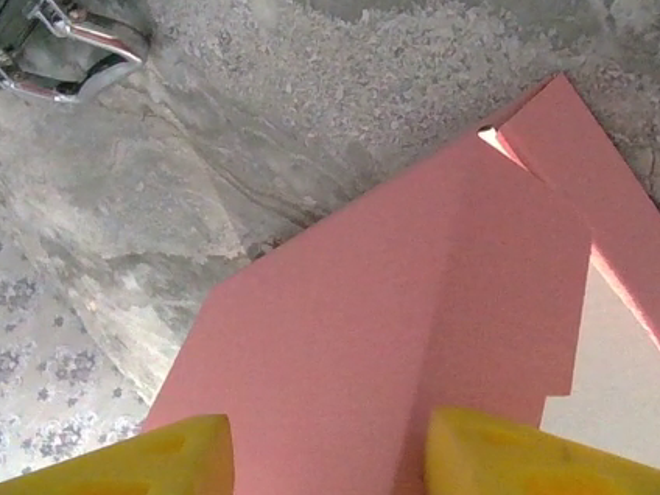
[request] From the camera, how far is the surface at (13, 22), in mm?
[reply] 226
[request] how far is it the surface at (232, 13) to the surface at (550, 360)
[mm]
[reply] 145
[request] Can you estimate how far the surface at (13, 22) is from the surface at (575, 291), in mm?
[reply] 222
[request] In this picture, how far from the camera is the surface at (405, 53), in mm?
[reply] 157
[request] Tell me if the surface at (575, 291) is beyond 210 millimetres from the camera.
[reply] No.
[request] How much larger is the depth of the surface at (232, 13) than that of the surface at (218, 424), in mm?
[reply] 105
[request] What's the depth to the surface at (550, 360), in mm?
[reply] 112
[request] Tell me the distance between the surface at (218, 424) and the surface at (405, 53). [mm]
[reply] 109
